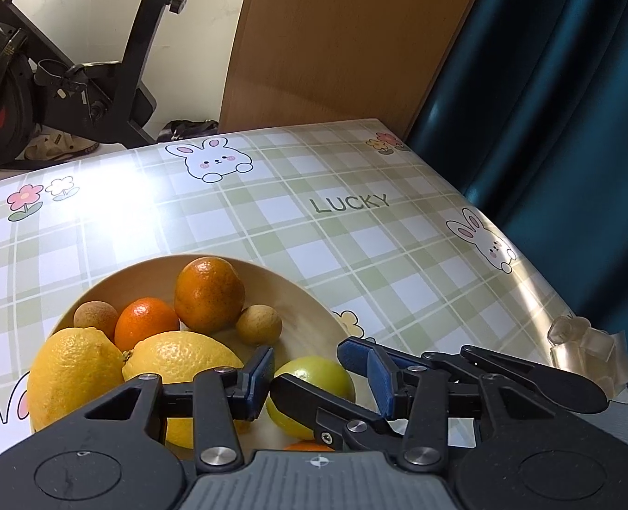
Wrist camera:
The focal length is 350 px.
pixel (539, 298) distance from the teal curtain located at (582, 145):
20.4 cm
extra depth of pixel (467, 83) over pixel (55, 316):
26.1 cm
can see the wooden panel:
Yes
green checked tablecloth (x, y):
(374, 247)
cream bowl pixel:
(281, 293)
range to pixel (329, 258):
28.4 cm
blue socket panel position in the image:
Not in frame
